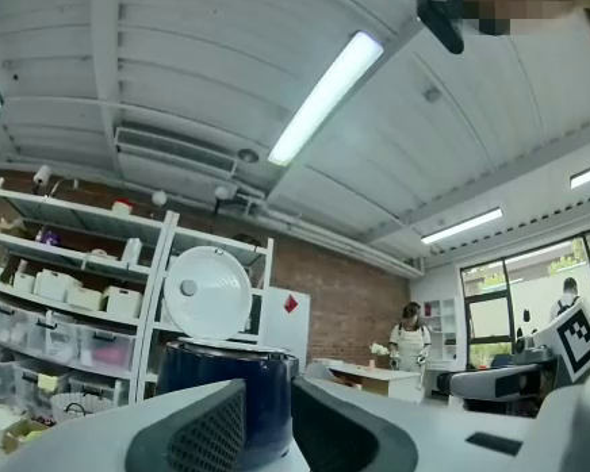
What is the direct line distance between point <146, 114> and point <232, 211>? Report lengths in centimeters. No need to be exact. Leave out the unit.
143

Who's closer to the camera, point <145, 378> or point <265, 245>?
point <145, 378>

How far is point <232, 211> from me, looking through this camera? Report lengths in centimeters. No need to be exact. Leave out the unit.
251

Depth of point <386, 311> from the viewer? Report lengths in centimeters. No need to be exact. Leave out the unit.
361

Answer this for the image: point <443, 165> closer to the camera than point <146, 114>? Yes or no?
No.

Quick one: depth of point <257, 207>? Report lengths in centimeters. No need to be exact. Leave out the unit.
257

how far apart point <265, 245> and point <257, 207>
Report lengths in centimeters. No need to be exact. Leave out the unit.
52

